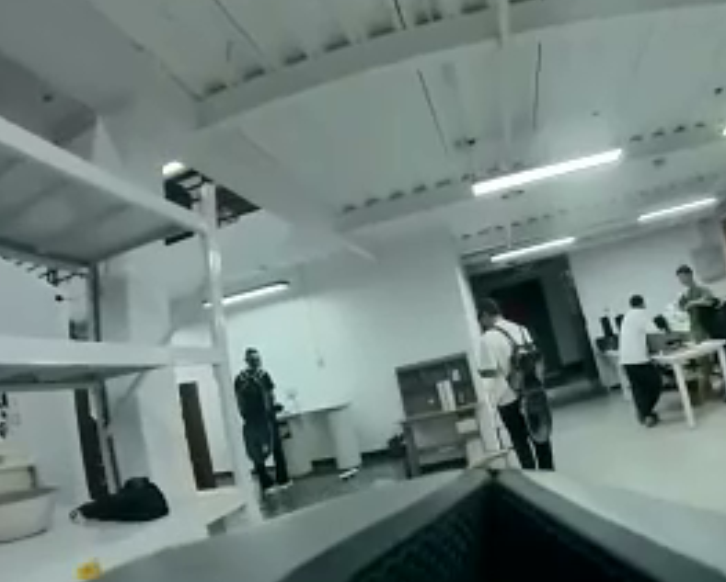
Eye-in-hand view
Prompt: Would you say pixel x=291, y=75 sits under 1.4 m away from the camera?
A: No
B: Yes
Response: A

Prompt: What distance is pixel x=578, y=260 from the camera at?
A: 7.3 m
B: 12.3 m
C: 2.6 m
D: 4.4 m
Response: D

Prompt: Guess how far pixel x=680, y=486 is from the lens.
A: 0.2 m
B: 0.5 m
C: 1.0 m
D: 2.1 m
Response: D

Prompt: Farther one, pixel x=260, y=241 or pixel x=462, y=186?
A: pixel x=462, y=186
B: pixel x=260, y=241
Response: B

